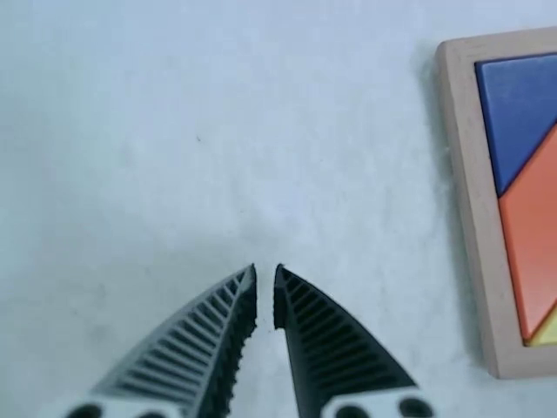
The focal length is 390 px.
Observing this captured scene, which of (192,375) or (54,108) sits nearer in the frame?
(192,375)

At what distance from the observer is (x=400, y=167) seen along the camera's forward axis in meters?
0.147

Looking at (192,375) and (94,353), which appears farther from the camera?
(94,353)

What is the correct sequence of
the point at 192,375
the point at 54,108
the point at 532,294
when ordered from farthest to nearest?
the point at 54,108 → the point at 532,294 → the point at 192,375

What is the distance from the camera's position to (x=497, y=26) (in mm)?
150

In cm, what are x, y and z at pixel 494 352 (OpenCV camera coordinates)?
(7.3, 4.8, 13.3)

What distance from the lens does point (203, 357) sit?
91 millimetres

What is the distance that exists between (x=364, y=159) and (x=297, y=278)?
0.183ft

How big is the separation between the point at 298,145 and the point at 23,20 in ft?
0.399

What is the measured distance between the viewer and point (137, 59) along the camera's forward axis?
0.154 metres

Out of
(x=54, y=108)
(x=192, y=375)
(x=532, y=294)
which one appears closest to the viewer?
(x=192, y=375)

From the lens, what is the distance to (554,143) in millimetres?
134

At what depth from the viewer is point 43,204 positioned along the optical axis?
15.2 centimetres

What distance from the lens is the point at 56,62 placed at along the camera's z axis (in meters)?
0.156

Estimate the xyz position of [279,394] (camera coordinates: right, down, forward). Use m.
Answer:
(0.001, 0.067, 0.143)

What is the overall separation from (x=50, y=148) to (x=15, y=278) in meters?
0.051

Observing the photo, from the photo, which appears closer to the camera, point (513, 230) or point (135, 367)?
point (135, 367)

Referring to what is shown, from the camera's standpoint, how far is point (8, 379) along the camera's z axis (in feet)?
0.484

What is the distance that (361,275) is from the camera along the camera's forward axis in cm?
14.5

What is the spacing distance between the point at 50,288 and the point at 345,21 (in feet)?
0.499

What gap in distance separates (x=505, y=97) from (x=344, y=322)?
9.8 cm

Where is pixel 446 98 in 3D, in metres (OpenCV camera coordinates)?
(0.060, -0.039, 0.141)

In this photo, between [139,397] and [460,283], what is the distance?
4.50 inches
